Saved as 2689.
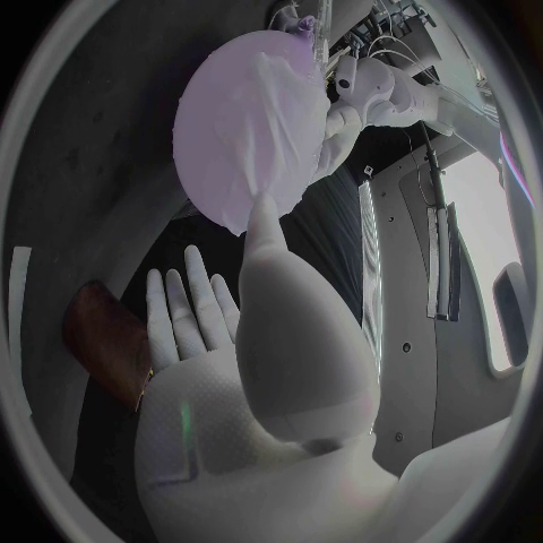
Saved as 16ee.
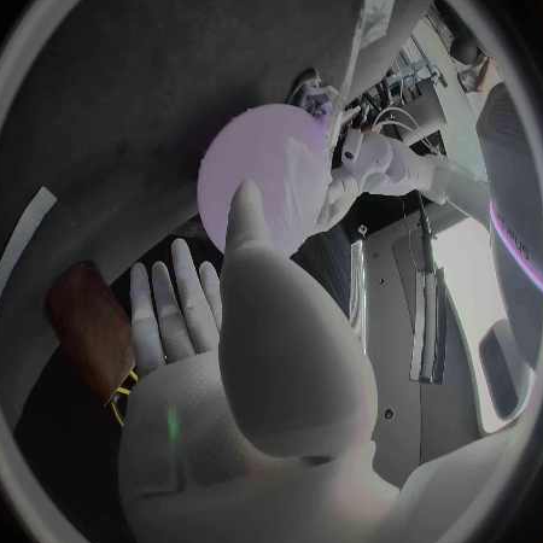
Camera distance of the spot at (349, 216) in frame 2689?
5.8 feet, roughly.

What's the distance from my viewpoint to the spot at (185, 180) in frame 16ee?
About 0.6 feet from the camera.

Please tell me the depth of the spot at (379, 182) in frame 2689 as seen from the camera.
Approximately 6.7 feet.

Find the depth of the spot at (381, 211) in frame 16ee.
Looks like 8.0 feet.

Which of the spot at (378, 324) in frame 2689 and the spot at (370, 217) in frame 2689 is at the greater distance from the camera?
The spot at (370, 217) in frame 2689 is the more distant one.

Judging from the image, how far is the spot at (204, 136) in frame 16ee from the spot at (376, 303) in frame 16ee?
That's roughly 7.1 feet.

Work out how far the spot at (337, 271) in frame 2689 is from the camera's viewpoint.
I'd say 4.1 feet.

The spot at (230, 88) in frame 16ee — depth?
About 0.4 feet from the camera.

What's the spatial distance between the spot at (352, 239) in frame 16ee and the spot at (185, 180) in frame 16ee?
They're about 10.7 feet apart.

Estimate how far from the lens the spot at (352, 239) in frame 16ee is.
9.6 feet from the camera.

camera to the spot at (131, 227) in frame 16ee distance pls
It's 0.5 feet away.

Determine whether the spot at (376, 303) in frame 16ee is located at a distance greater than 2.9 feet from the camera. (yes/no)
yes

